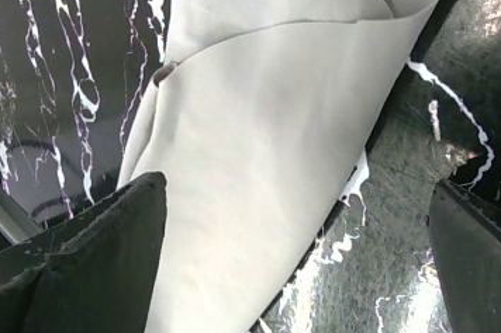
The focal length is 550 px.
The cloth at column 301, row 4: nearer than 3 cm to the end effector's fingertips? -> Nope.
